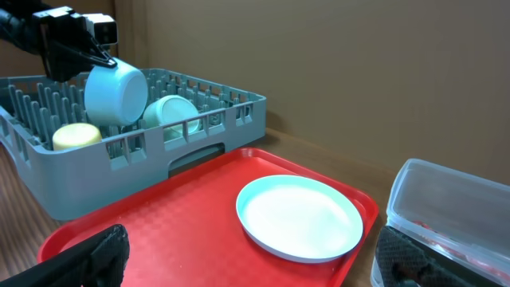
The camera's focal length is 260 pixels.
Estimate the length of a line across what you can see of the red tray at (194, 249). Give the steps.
True size ≈ 41.3 cm
Edge pixels: (83, 217), (375, 217)
Size in the image = 375 - 83 = 292 px
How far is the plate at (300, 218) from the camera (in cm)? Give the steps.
True size ≈ 17.9 cm
Edge pixels: (237, 198), (359, 239)
Size in the image = √((359 - 237)² + (239 - 198)²) = 129 px
Depth = focal length × true size / size in the image = 260 × 17.9 / 129 = 36.1 cm
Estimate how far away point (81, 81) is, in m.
0.69
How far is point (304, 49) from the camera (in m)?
0.62
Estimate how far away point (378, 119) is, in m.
0.57
